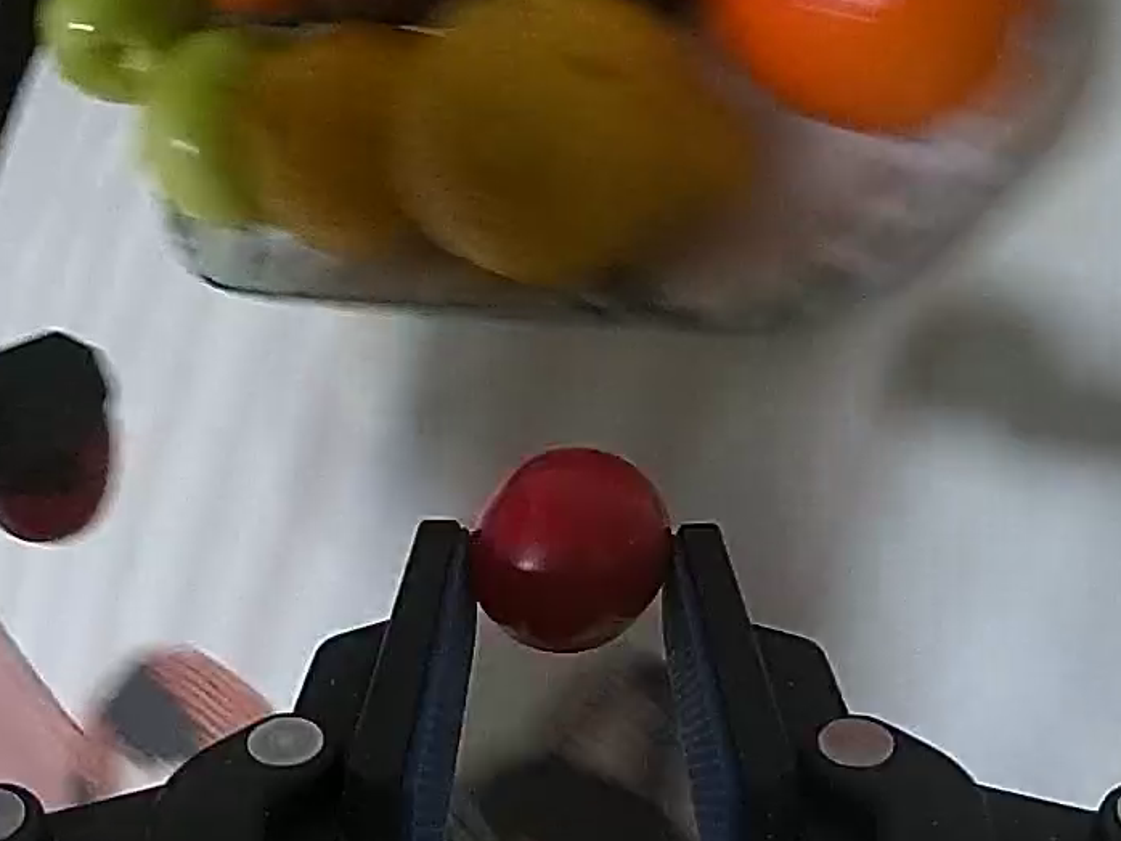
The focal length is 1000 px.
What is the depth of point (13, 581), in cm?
35.3
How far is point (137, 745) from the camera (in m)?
0.288
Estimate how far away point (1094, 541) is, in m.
0.156
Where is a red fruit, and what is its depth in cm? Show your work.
Pixel: (567, 559)
Endpoints: (509, 633), (633, 467)
Size in pixels = √((633 - 509)² + (633 - 467)²) = 207 px
Real size ≈ 2.4 cm
Distance from the camera = focal length × real size / size in pixels = 1000 × 2.4 / 207 = 11.6 cm
